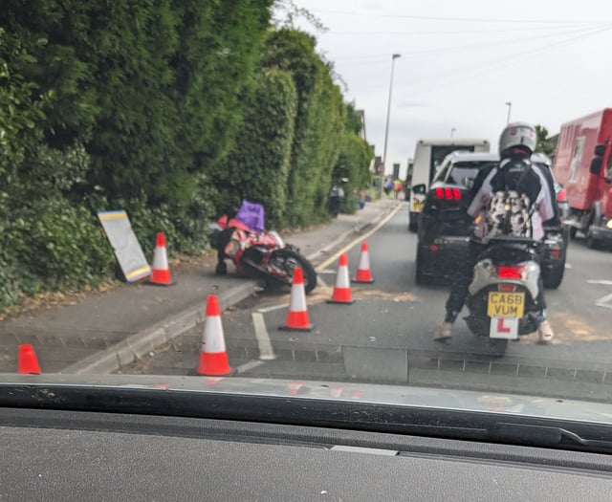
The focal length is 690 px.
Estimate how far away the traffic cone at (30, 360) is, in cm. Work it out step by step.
Endpoints: (29, 344), (29, 374)
Actual size ≈ 19.6 cm
Apparent size = 374 - 344 = 30 px
Depth = focal length * actual size / apparent size = 690 * 19.6 / 30 = 450.8 cm
